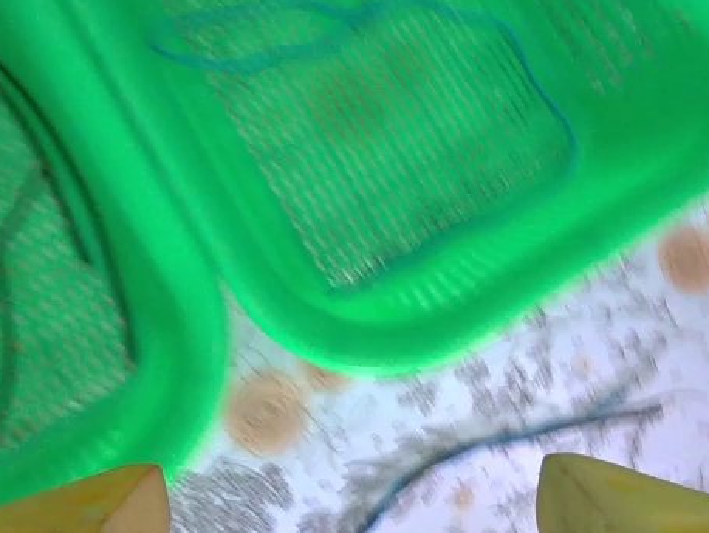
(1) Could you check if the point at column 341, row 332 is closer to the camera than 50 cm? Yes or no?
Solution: yes
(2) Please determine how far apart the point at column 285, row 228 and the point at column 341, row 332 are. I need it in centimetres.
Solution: 10.8 cm
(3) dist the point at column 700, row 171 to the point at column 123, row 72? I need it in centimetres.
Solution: 23.6 cm
